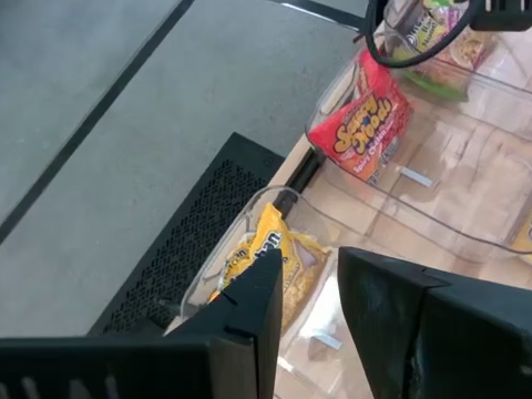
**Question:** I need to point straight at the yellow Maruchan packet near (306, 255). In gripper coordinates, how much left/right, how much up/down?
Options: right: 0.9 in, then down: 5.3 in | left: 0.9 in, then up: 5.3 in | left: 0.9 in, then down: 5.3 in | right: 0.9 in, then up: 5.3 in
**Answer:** right: 0.9 in, then down: 5.3 in

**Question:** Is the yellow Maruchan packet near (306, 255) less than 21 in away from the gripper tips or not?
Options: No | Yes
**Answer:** Yes

